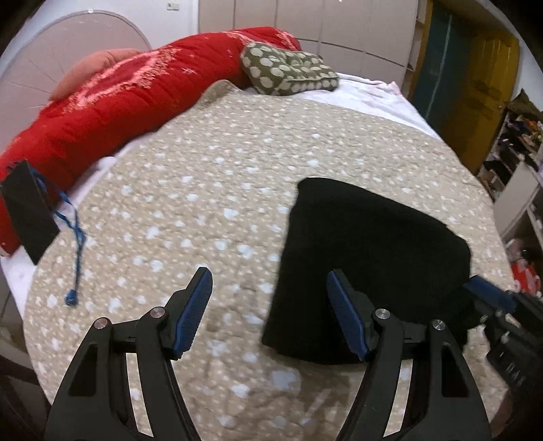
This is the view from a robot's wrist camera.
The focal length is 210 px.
How much more distant from the viewpoint is the spot at column 342, row 71 than the spot at column 212, row 340 in inches? Format: JSON

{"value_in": 53.9}

What's the camera depth reading for the spot at column 422, row 244 in inches? Format: JSON

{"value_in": 5.9}

does the spot at column 299, row 144 sit closer to the lens than the spot at column 425, row 117 does
Format: JSON

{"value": true}

Where along the depth axis is the spot at column 163, row 106, counting from the camera in inches? Format: JSON

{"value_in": 14.4}

depth from camera for the spot at column 94, row 288
[inches] Format: JSON

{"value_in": 6.1}

I'm wondering how far the spot at column 425, row 117 is from the spot at column 212, row 340. [inches] Format: JSON

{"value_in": 138.3}

I'd like to know the distance between the spot at column 299, row 144 and the spot at column 163, row 106. [inches] Format: JSON

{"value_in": 12.2}

